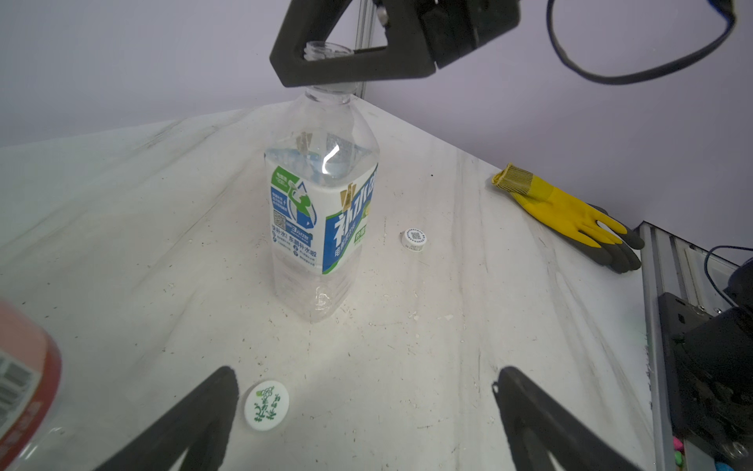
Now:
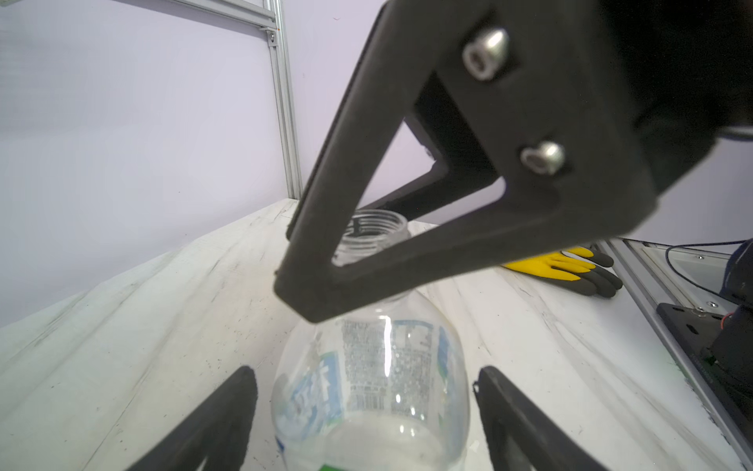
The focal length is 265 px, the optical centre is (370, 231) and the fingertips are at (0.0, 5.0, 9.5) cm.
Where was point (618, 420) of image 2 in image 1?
[576, 365]
